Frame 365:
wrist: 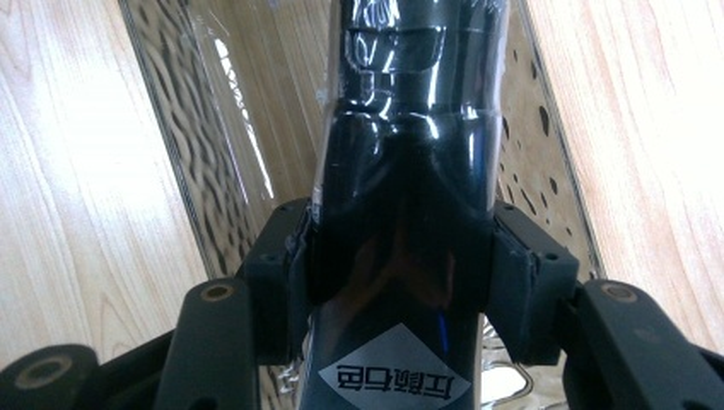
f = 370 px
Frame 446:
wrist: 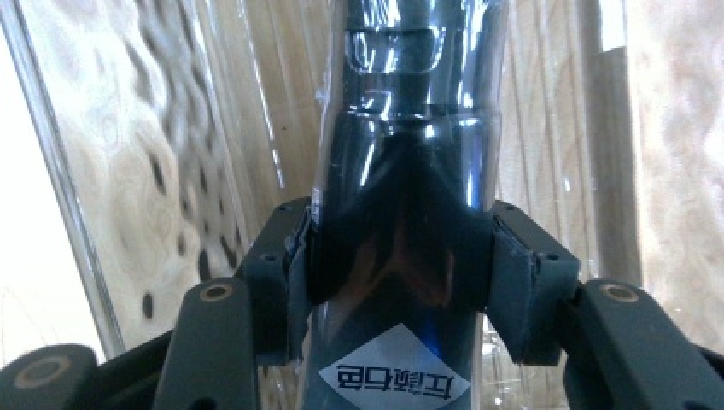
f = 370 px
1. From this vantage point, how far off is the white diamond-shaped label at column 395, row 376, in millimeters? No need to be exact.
77
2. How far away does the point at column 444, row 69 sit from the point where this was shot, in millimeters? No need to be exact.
70
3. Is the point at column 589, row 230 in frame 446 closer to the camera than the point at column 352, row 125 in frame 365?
No
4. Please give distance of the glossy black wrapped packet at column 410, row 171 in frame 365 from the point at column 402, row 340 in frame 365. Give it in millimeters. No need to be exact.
35
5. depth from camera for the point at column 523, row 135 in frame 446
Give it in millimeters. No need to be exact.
134
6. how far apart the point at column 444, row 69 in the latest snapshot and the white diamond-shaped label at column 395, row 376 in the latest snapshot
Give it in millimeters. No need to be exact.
63
